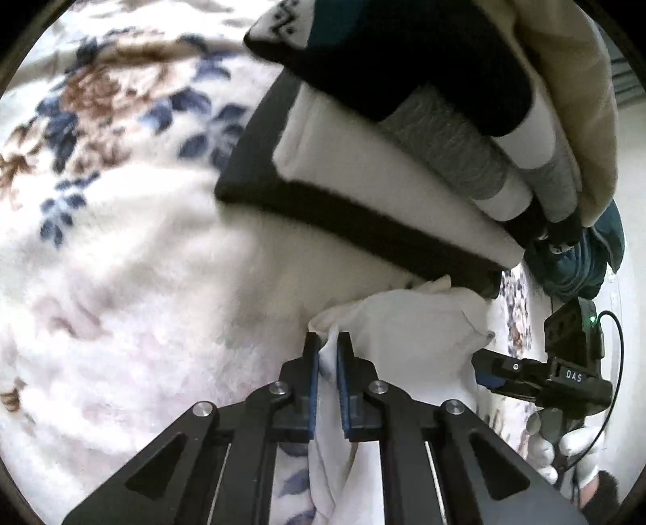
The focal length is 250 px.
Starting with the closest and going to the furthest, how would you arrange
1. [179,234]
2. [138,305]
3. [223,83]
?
[138,305] < [179,234] < [223,83]

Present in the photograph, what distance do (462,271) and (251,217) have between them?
197 millimetres

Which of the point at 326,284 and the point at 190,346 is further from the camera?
the point at 326,284

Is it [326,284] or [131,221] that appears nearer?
[131,221]

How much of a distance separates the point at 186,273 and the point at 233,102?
6.16 inches

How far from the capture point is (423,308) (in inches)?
7.85

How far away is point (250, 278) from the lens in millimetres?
165

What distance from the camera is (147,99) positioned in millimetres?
124

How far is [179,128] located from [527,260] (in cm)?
60.4

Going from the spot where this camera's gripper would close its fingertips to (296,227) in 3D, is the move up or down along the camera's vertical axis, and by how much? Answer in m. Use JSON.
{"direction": "up", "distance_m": 0.071}

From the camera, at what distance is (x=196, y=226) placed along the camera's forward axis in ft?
0.480

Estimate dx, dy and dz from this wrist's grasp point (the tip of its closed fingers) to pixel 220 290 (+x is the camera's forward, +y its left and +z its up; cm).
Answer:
(2.0, 6.9, 2.4)

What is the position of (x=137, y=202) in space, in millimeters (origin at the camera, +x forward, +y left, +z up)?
(122, 123, 46)

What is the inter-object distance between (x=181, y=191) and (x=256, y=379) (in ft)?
0.452

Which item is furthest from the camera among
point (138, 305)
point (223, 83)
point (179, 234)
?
point (223, 83)

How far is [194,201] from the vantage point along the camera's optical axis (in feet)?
0.483

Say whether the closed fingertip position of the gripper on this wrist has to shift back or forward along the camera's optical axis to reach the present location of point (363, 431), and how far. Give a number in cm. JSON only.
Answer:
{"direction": "back", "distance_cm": 6.4}

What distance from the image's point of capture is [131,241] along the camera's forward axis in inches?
4.64

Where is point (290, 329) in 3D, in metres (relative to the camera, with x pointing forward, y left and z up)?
(0.174, 0.026, -0.040)

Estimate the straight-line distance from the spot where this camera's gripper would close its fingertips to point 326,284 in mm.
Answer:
73

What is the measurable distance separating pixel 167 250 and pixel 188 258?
0.015m

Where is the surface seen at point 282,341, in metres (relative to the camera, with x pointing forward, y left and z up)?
(0.169, 0.031, -0.048)

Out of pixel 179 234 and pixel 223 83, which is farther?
pixel 223 83

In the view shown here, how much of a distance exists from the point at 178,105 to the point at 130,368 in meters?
0.199

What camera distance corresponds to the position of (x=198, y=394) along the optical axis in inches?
4.97

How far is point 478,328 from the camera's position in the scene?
0.764ft

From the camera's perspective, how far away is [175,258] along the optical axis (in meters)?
0.135
